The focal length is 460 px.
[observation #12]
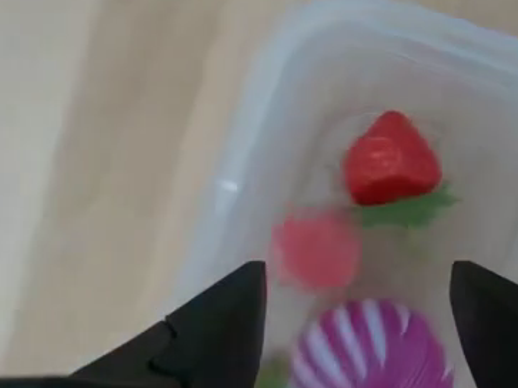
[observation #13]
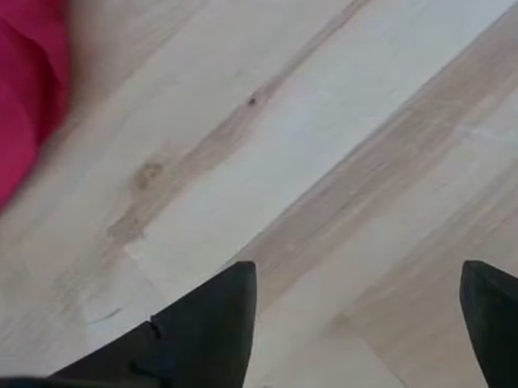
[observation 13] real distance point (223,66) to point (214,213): 2.6 in
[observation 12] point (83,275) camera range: 7.6 in
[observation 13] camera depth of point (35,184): 9.1 in
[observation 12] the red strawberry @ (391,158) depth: 5.5 in
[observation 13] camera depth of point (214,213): 8.1 in
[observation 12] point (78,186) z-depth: 7.5 in
